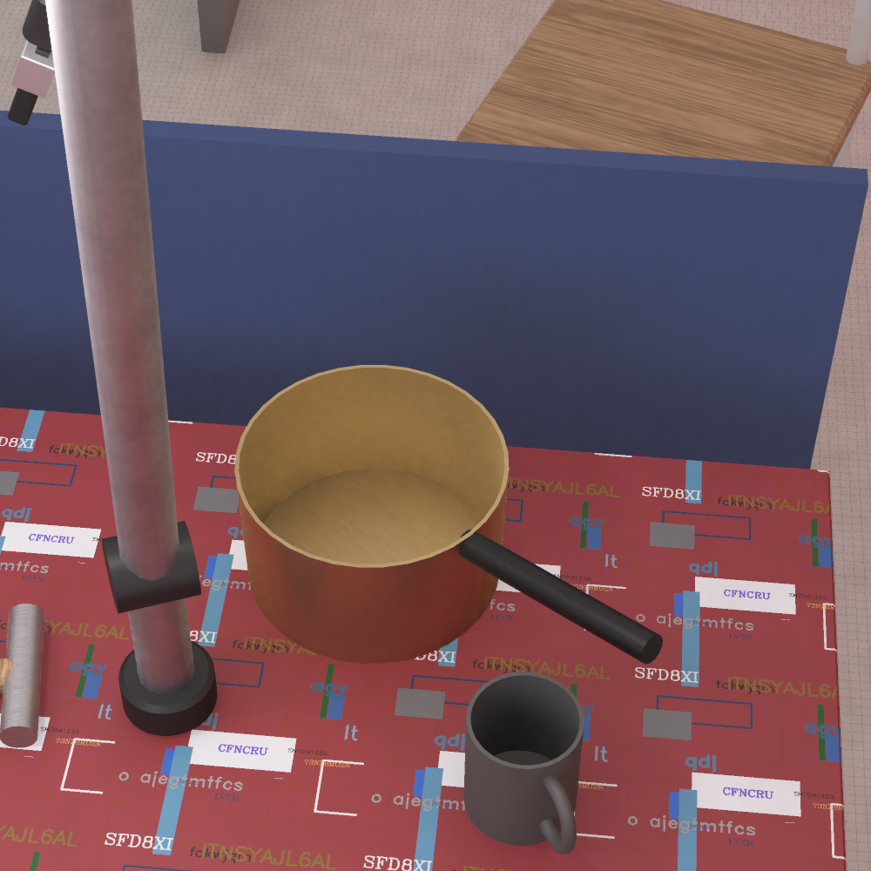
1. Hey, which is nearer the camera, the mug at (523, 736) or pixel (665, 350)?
That's the mug at (523, 736).
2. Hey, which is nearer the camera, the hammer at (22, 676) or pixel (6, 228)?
That's the hammer at (22, 676).
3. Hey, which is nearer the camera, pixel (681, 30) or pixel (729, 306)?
That's pixel (729, 306).
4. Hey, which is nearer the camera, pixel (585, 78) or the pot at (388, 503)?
That's the pot at (388, 503).
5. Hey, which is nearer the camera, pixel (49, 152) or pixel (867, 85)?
That's pixel (49, 152).
